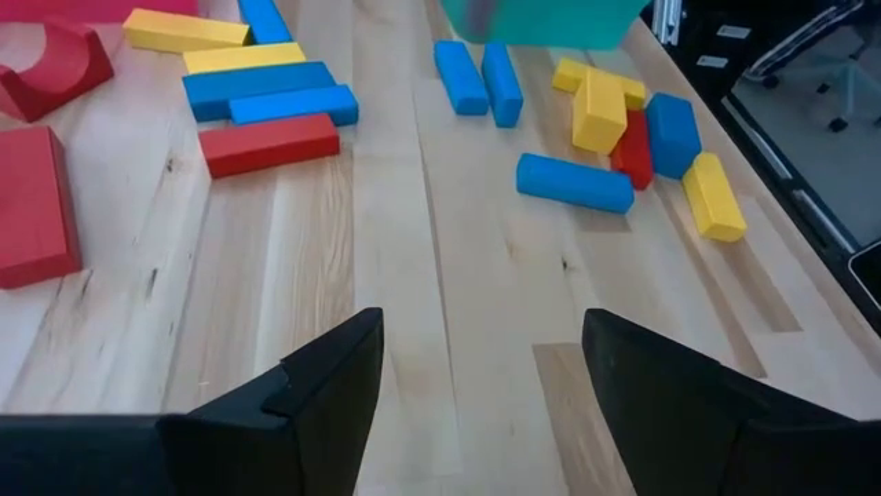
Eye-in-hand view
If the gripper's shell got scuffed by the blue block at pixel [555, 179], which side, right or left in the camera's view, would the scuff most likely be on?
right
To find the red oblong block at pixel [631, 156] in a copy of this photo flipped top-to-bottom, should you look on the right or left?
right
